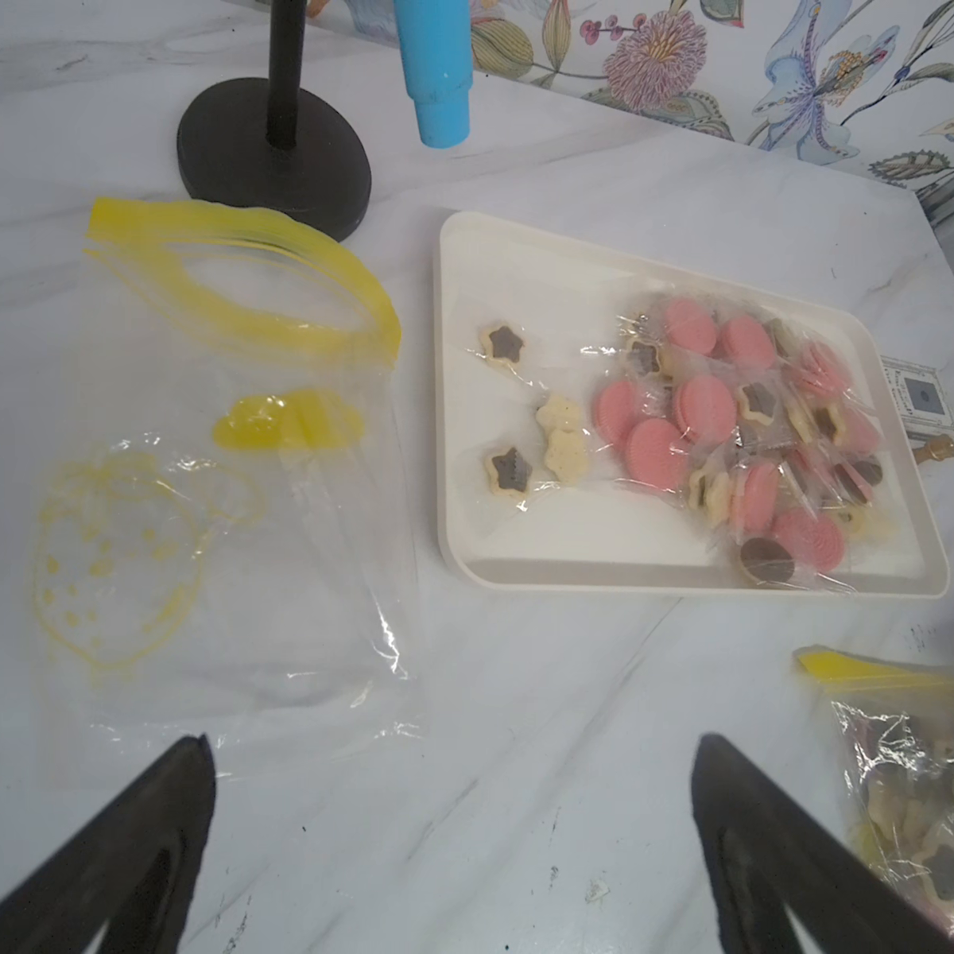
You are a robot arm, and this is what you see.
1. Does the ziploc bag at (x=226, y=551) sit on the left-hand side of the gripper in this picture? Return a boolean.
True
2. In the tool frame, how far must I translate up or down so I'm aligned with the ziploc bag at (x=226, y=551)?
57 mm down.
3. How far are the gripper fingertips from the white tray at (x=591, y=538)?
233 mm.
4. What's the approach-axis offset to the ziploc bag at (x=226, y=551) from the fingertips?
143 mm.
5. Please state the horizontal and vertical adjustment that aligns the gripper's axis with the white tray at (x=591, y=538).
80 mm to the right / 89 mm down.
